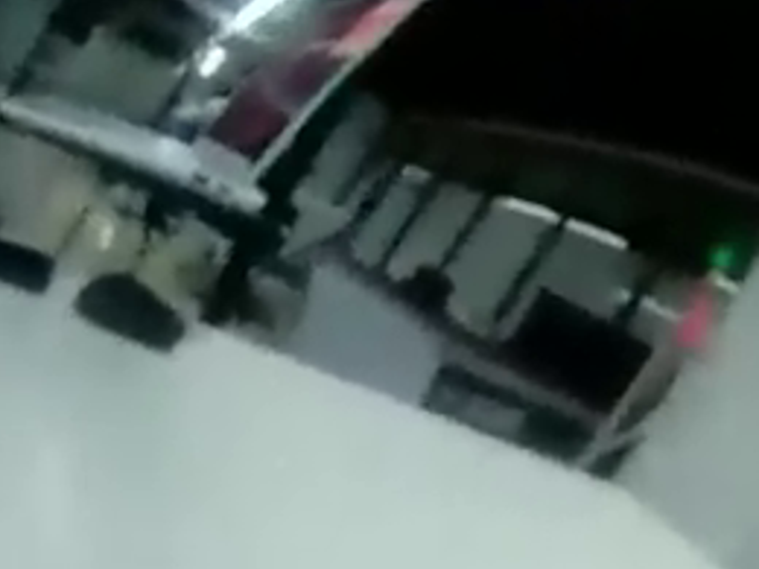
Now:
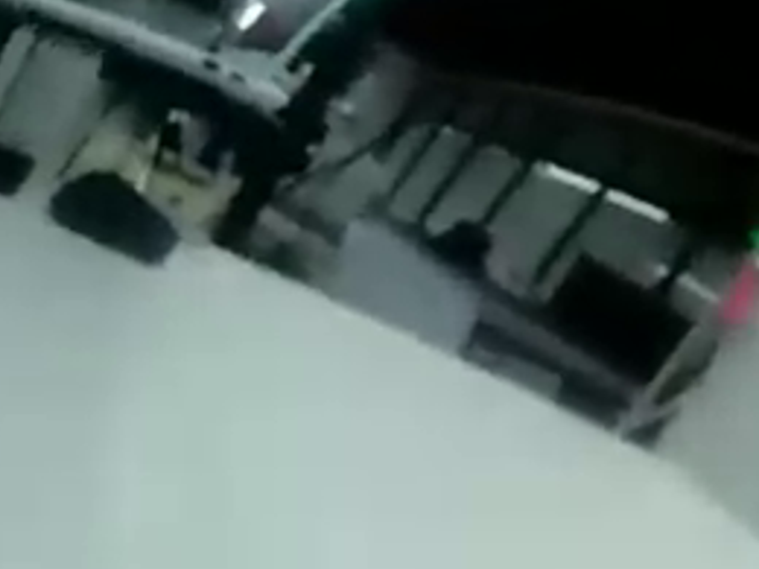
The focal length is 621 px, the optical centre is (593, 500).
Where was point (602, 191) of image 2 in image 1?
[562, 221]
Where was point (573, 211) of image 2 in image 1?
[533, 244]
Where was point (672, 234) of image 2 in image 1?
[631, 261]
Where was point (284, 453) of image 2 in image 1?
[297, 506]
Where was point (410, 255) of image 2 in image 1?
[374, 303]
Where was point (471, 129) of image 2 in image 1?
[432, 168]
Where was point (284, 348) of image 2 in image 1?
[282, 419]
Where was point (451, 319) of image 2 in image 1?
[415, 367]
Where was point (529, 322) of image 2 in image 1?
[492, 361]
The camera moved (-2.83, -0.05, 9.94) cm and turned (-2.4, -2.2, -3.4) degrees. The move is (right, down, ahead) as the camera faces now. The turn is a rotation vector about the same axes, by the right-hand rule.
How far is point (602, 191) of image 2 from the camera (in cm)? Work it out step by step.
Same point in image 1: (562, 221)
Lens distortion: too large to triangulate
Estimated depth ≈ 403.3 cm
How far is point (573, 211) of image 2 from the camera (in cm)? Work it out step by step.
Same point in image 1: (533, 244)
Lens distortion: too large to triangulate
Estimated depth ≈ 414.1 cm
